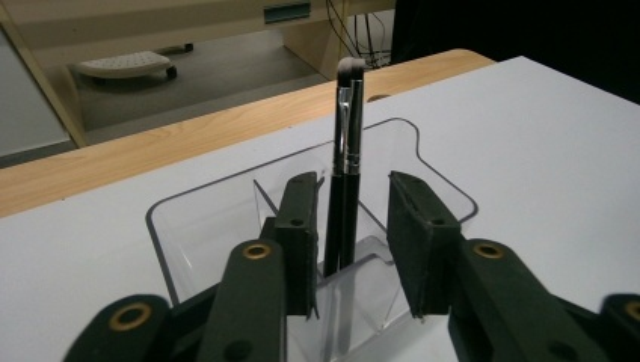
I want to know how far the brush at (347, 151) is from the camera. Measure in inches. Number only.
5.5

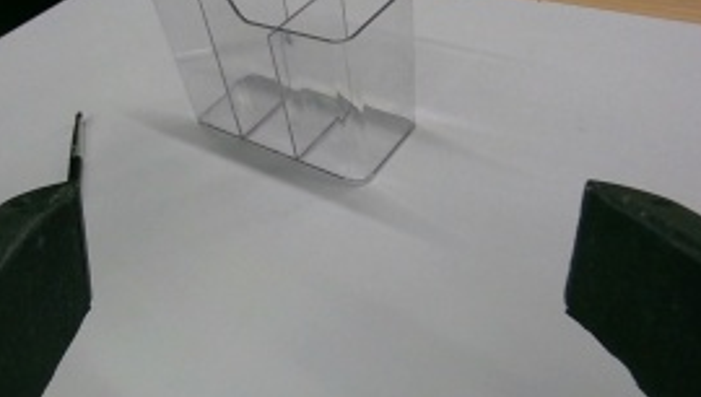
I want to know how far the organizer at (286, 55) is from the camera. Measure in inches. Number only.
10.0

